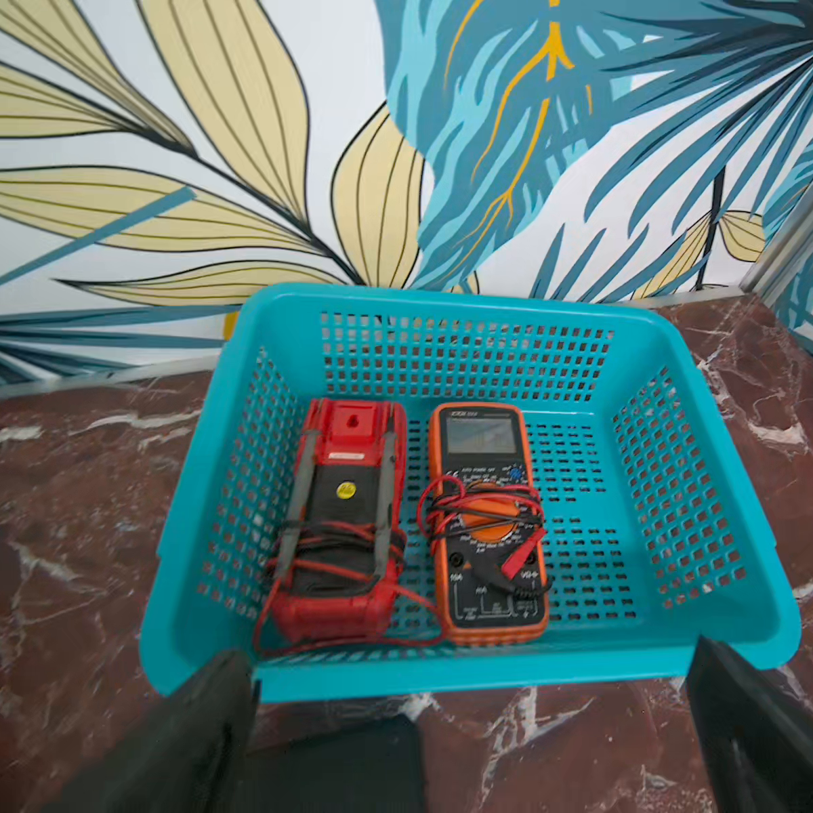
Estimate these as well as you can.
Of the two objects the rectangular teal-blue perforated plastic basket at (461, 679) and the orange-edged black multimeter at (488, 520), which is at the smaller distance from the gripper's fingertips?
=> rectangular teal-blue perforated plastic basket
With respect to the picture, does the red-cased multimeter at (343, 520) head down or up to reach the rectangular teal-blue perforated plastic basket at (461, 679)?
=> down
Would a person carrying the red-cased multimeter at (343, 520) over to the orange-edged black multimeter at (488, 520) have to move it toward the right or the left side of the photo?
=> right
